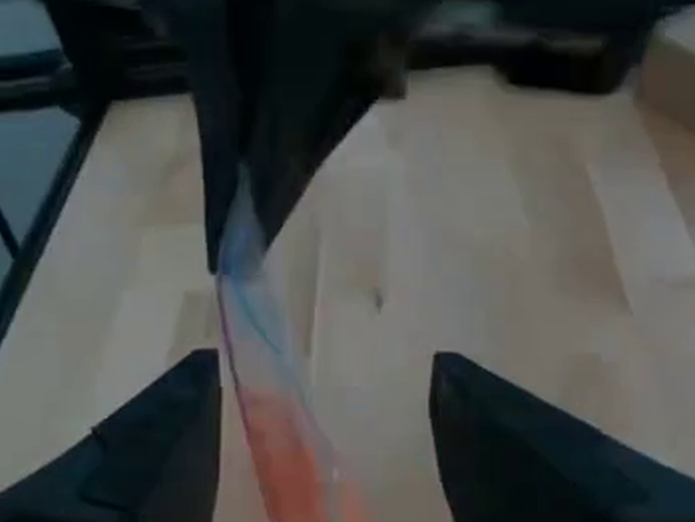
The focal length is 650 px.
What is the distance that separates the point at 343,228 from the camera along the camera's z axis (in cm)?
43.1

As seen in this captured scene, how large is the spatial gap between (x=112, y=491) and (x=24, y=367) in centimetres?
36.9

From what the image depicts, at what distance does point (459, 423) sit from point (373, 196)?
14.25 inches

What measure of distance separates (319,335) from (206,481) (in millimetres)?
283

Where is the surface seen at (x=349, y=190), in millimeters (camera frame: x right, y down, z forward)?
(0, -49, 457)

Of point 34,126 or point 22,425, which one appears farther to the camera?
point 34,126

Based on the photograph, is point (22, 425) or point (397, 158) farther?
point (397, 158)

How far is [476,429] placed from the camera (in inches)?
3.43

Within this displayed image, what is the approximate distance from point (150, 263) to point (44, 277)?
0.257ft

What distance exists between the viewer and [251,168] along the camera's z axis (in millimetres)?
177

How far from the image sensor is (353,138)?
1.621 feet

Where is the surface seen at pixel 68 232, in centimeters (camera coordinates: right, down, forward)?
(-20.8, -2.2, 45.9)

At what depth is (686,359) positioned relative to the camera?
0.347 metres

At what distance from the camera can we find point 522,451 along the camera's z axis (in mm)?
76

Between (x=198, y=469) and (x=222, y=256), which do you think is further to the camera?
(x=222, y=256)

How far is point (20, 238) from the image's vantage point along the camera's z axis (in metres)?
0.477

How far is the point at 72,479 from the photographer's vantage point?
60 millimetres
